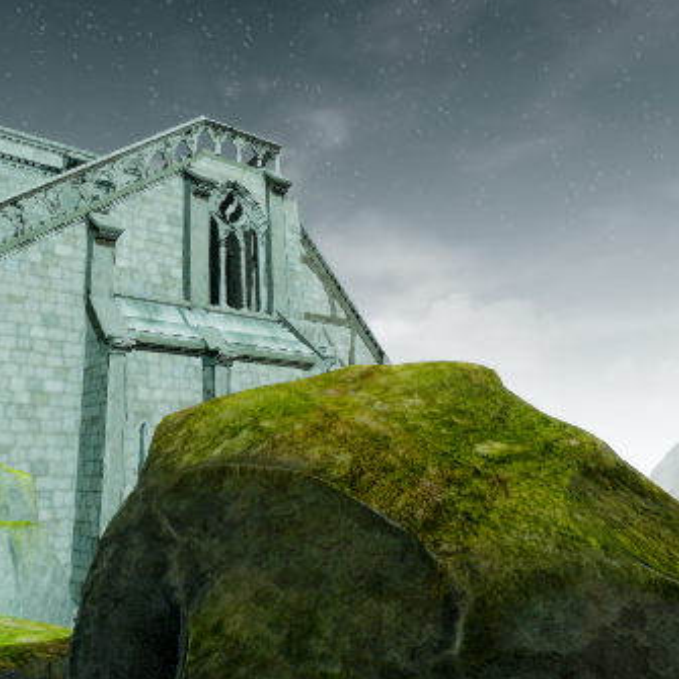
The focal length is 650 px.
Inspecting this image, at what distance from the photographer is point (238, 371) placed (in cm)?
1863

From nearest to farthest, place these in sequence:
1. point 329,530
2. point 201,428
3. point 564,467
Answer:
point 329,530
point 564,467
point 201,428

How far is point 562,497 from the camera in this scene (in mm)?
4288

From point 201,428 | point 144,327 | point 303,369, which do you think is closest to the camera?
point 201,428

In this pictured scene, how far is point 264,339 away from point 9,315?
7.44m

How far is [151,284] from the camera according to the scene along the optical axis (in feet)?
59.5

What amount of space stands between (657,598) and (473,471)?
1.29m

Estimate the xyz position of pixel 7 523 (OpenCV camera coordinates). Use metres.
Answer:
(-5.31, 2.91, 9.94)

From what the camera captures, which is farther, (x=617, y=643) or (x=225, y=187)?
(x=225, y=187)

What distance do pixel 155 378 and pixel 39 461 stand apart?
3.45 meters

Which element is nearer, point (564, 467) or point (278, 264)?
point (564, 467)

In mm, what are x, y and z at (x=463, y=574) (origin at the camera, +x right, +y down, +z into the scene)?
(588, 1184, 3707)

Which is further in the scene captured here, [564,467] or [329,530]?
[564,467]

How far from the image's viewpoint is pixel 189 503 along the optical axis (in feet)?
16.4

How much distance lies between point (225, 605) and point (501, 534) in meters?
1.73

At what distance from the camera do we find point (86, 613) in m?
5.05

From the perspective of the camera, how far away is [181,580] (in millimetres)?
4795

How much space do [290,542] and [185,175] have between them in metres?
17.1

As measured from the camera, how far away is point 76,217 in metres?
16.6

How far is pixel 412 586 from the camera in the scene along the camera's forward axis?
381 centimetres

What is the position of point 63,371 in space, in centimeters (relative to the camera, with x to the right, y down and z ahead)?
(-711, 82, 1586)

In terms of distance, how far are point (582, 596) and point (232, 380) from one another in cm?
1541

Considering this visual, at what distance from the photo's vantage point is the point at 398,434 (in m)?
5.29
